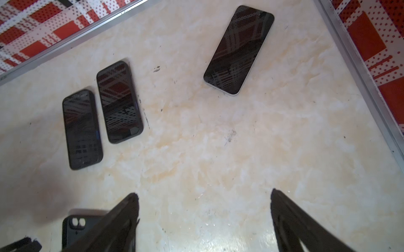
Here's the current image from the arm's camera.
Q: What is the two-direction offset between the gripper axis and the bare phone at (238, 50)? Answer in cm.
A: Right: 6.3 cm, then up: 8.3 cm.
